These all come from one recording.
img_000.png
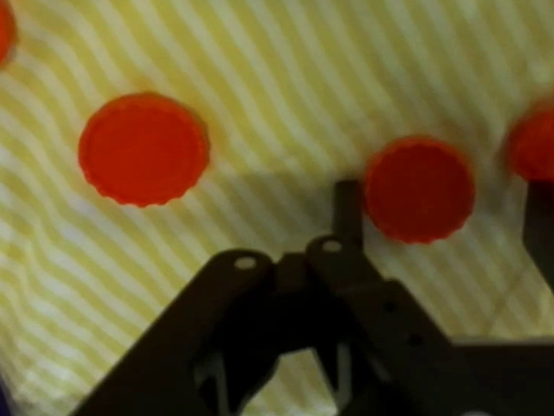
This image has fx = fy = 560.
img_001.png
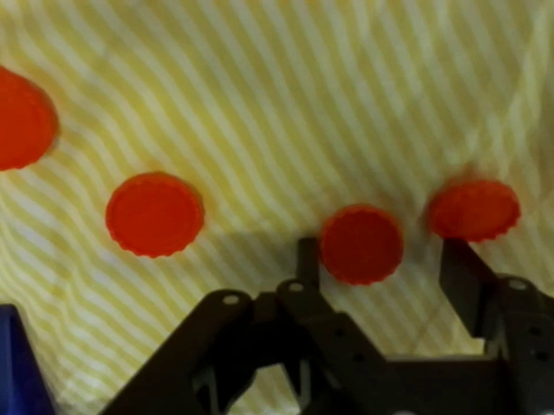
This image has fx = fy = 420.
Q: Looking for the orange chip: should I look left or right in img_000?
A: right
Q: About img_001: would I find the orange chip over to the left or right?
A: right
